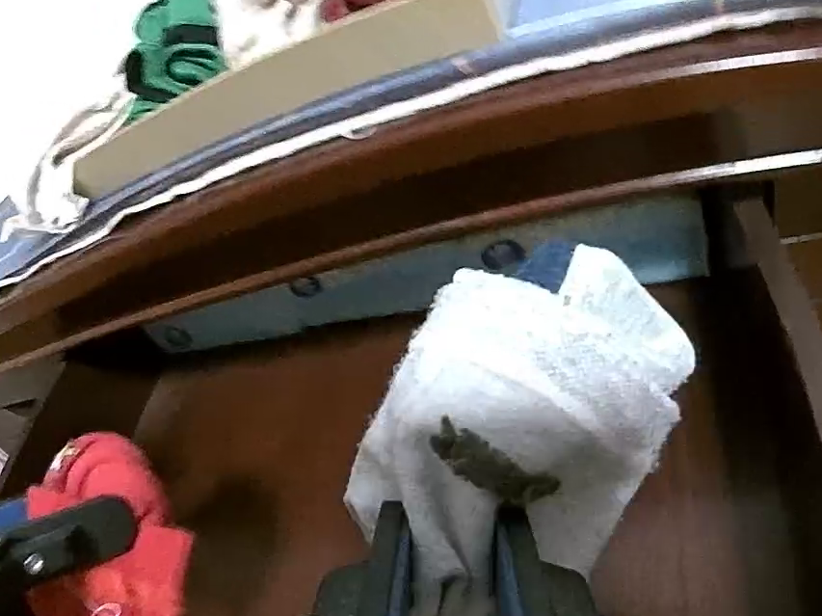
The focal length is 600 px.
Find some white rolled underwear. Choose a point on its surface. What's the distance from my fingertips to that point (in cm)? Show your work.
Where the fingertips would meet: pixel (453, 527), depth ~ 12.9 cm
White rolled underwear: pixel (537, 379), depth ~ 10.2 cm
Forward = object depth - fingertip depth = 10.2 - 12.9 = -2.7 cm
Right of the fingertips ~ 1.4 cm
Down from the fingertips ~ -3.4 cm
Straight-line distance = sqrt(forward**2 + right**2 + down**2) = sqrt((-2.7)**2 + 1.4**2 + (-3.4)**2) = 4.6 cm
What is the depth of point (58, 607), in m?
0.161
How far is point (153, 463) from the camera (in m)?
0.348
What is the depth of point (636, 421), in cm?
10.5
